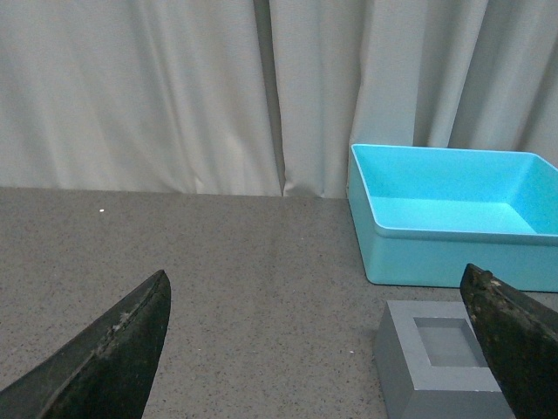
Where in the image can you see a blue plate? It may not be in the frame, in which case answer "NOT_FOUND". NOT_FOUND
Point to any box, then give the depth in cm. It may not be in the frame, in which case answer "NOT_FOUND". (x=454, y=217), 60.5 cm
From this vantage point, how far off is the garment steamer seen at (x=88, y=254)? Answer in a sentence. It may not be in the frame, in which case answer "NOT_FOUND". NOT_FOUND
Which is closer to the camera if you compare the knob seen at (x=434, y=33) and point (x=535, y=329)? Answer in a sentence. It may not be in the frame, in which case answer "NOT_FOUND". NOT_FOUND
